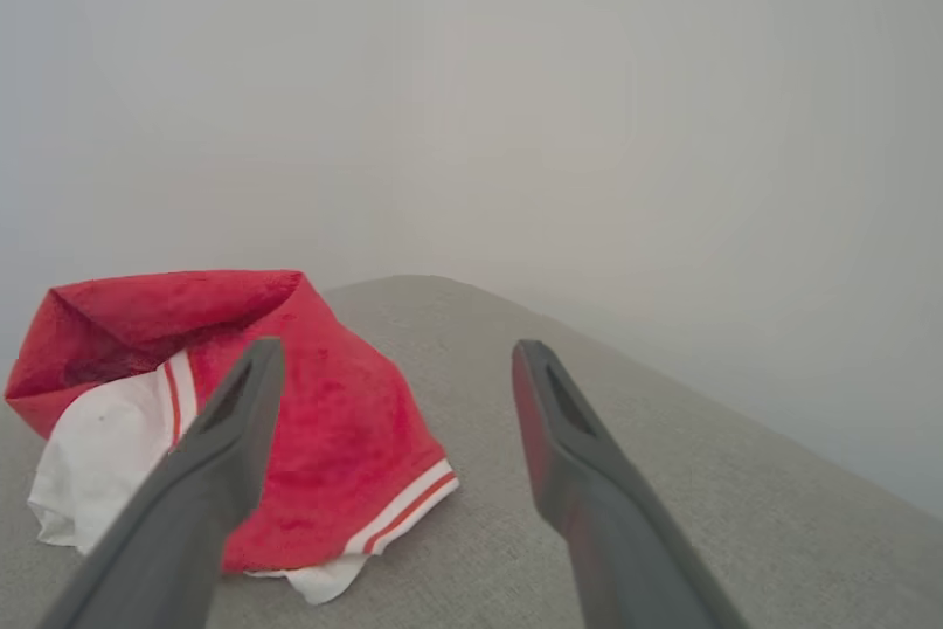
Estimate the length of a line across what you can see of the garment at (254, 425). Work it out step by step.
Real size ≈ 22.7 cm
Edges: (11, 371), (452, 470)
Size in pixels = √((452 − 11)² + (470 − 371)²) = 452 px
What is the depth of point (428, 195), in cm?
74.7
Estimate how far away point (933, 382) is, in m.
0.364
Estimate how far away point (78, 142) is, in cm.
74.7
